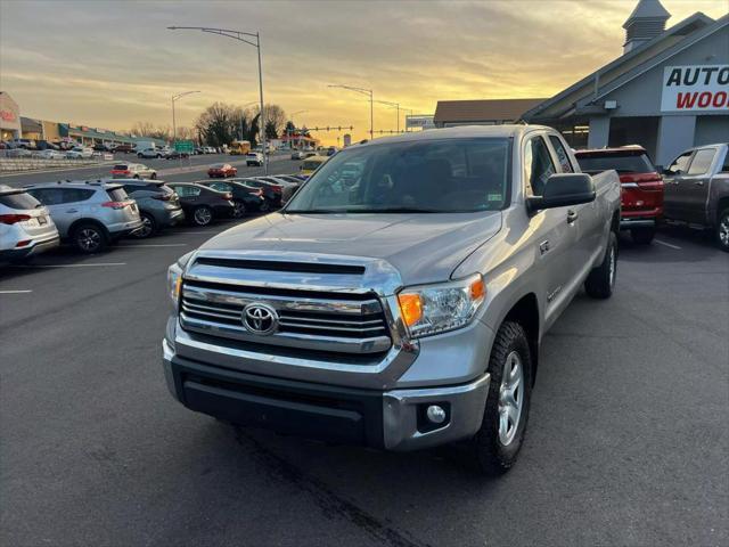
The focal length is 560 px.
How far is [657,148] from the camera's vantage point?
1948 cm

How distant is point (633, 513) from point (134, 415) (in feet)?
10.9

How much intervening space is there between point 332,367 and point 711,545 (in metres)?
1.91

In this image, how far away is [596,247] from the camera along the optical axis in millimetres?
5820

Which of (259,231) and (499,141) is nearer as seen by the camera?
(259,231)

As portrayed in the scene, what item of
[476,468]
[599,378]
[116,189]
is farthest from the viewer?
[116,189]

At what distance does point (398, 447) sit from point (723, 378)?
3314 mm

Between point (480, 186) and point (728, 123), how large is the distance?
19.7 meters

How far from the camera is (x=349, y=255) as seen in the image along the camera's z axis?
8.71 ft

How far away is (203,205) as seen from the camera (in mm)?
18656

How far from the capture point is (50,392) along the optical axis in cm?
466

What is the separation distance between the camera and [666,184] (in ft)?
39.7

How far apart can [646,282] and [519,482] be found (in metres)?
5.91

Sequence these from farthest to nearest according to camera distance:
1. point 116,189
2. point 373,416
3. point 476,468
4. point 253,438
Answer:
point 116,189 > point 253,438 > point 476,468 > point 373,416

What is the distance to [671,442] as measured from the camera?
3.51 m

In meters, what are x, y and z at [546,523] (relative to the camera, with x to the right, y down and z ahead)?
(0.90, 1.23, 2.78)

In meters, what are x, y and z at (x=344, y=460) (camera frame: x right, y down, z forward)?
(-0.12, 1.14, 3.44)

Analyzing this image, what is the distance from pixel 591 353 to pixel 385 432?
3238mm

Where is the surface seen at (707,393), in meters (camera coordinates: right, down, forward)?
(2.57, 0.90, 4.21)

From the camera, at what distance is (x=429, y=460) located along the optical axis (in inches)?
133

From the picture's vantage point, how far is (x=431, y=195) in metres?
3.79

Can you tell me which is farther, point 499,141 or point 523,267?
point 499,141

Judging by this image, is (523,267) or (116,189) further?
(116,189)
